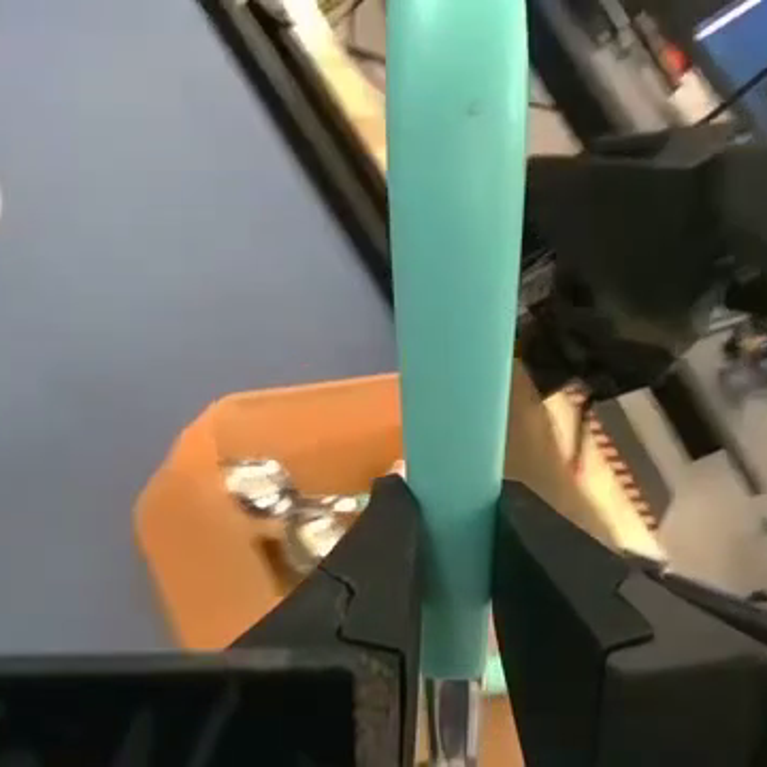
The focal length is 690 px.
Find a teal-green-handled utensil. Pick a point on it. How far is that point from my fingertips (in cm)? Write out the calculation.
Where the fingertips would meet: pixel (455, 511), depth ≈ 11.0 cm
Teal-green-handled utensil: pixel (454, 39), depth ≈ 7.1 cm
Ahead = object depth − fingertip depth = 7.1 − 11.0 = -3.9 cm
Right of the fingertips ≈ -0.4 cm
Down from the fingertips ≈ -5.5 cm
Straight-line distance = √(ahead² + right² + down²) = √((-3.9)² + (-0.4)² + (-5.5)²) = 6.8 cm
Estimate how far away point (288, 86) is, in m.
0.52
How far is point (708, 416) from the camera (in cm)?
78.8
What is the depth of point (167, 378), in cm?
31.1
